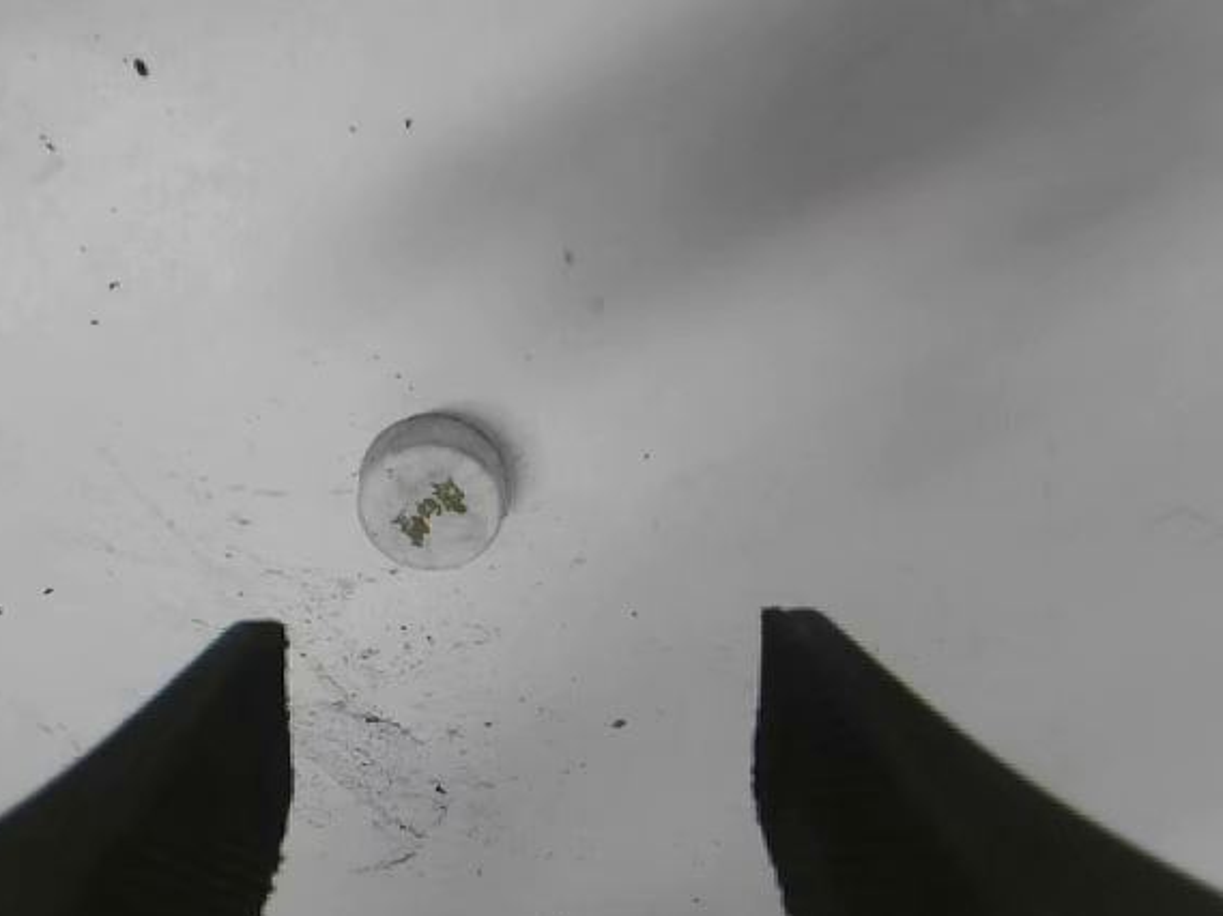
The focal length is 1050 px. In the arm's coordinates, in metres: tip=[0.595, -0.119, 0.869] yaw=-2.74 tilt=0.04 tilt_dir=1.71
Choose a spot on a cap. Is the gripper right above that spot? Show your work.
Cap: pixel (435, 487)
Where the gripper would land: (526, 390)
Gap right in the image ≈ -0.017 m
Gap up in the image ≈ -0.015 m
Image right, in the arm's axes = (cos(yaw), sin(yaw)) = (cos(-2.74), sin(-2.74)) = (-0.920, -0.391)
Image up, in the arm's axes = (-sin(yaw), cos(yaw)) = (0.391, -0.920)
Move = gap right · image right + gap up · image up = -0.017 · (-0.920, -0.391) + (-0.015) · (0.391, -0.920) = (0.010, 0.020) m
New position = tip + move = (0.595, -0.119) + (0.010, 0.020) = (0.605, -0.099) m
Length of the move = √(0.010² + 0.020²) = 0.022 m
Lined up (within 0.02 m)? 0.022 ≥ 0.02, so no
